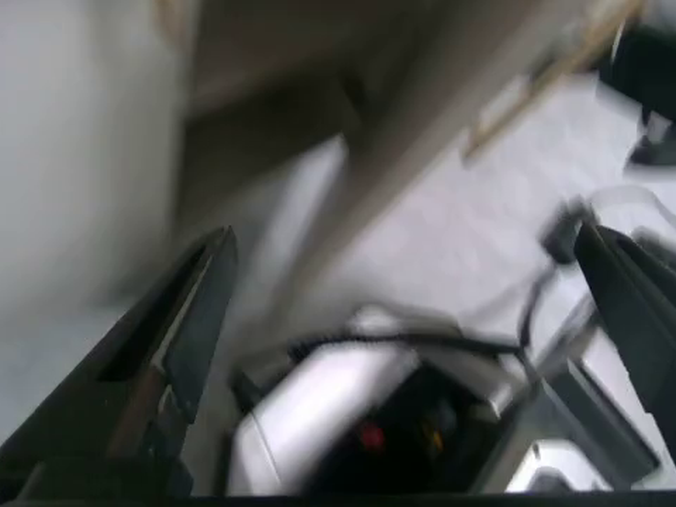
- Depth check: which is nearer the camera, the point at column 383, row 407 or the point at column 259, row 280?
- The point at column 383, row 407.
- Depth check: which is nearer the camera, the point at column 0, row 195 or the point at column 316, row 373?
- The point at column 0, row 195.
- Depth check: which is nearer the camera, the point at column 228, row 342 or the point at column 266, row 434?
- The point at column 266, row 434.
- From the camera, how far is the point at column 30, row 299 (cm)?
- 60.1 centimeters.
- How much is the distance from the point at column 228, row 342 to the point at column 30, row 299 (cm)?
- 28.9 centimeters.
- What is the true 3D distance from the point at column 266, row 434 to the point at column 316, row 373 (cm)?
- 9.0 centimeters.
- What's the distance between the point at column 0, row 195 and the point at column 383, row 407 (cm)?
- 47.5 centimeters.
